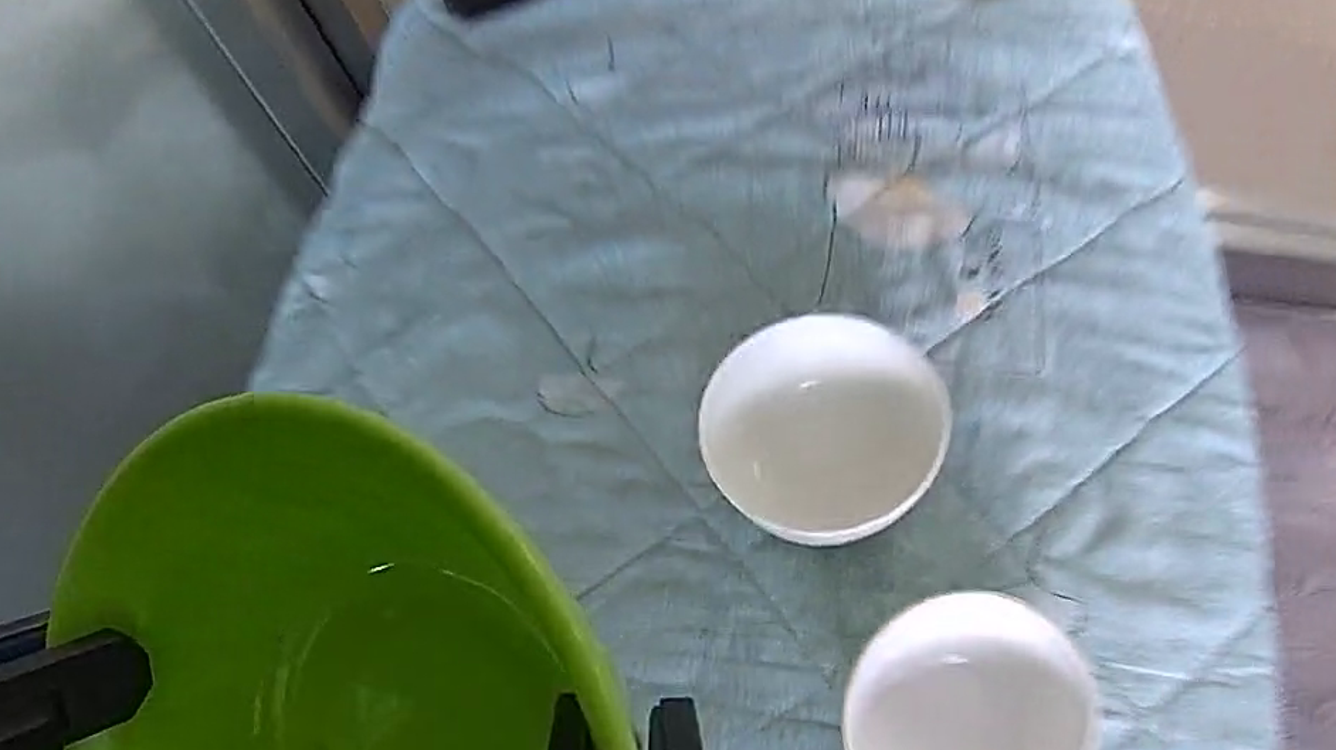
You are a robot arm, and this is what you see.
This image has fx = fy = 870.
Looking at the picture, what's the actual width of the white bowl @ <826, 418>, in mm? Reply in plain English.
The span of the white bowl @ <826, 418> from edge to edge is 111 millimetres.
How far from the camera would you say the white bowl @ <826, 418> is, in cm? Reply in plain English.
Looking through the camera, the white bowl @ <826, 418> is about 40.6 centimetres away.
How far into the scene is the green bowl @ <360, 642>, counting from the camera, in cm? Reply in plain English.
The camera is separated from the green bowl @ <360, 642> by 16.2 centimetres.
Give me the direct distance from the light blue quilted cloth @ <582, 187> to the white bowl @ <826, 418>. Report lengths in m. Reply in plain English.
The segment joining the light blue quilted cloth @ <582, 187> and the white bowl @ <826, 418> has a length of 0.233 metres.
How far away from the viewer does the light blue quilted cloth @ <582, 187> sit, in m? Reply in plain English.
The light blue quilted cloth @ <582, 187> lies at roughly 0.529 metres from the camera.
